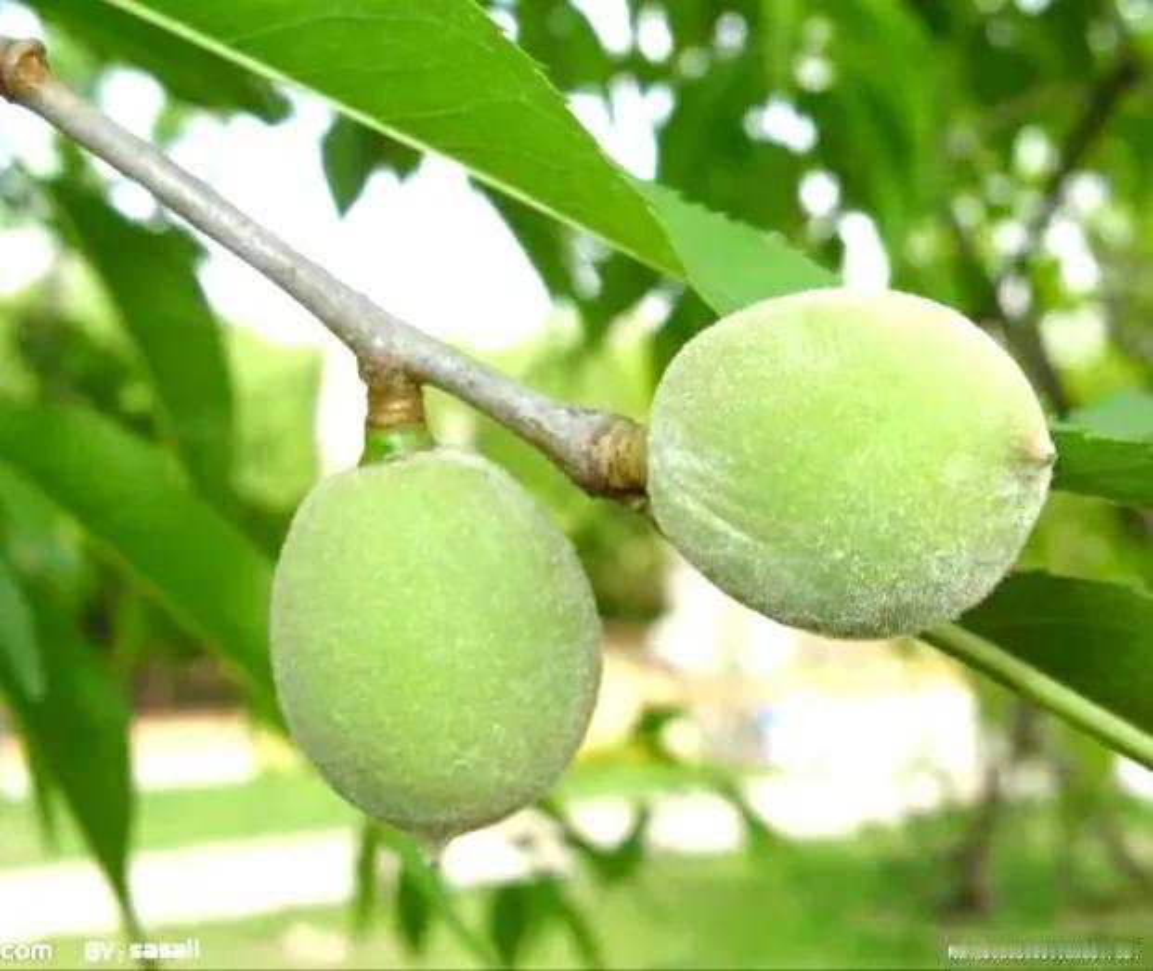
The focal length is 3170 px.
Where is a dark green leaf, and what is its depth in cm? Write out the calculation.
Location: (164, 329)
Edge pixels: (75, 184), (227, 492)
Span in the image = √((227 − 75)² + (492 − 184)²) = 343 px
Physical span ≈ 5.1 cm
Depth = focal length × physical span ÷ span in the image = 3170 × 5.1 ÷ 343 = 47.1 cm
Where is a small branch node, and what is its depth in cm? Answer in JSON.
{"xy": [621, 459], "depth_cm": 28.5}
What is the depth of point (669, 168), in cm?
54.0
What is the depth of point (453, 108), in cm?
30.0
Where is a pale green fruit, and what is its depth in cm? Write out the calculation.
Location: (849, 461)
Edge pixels: (652, 435), (1046, 483)
Span in the image = √((1046 − 652)² + (483 − 435)²) = 397 px
Physical span ≈ 3.4 cm
Depth = focal length × physical span ÷ span in the image = 3170 × 3.4 ÷ 397 = 27.1 cm
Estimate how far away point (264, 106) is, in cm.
43.2
